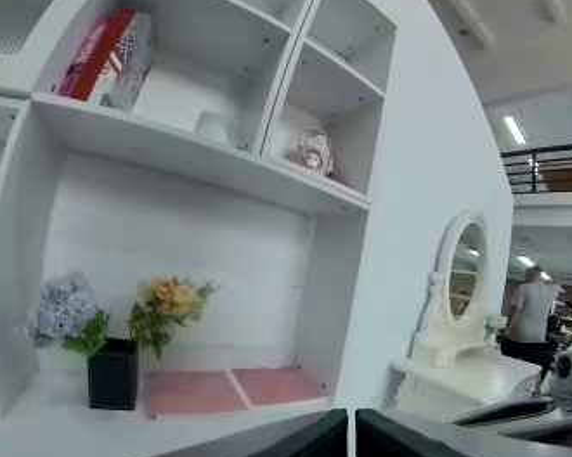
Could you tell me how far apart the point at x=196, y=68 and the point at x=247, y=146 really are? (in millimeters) about 336mm
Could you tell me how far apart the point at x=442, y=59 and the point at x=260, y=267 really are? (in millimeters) about 1515mm
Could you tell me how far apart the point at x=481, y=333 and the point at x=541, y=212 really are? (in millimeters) about 3023mm
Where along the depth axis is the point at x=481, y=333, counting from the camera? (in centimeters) about 125.6cm
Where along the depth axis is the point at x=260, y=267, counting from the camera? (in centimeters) about 71.5cm
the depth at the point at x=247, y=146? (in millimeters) about 522mm
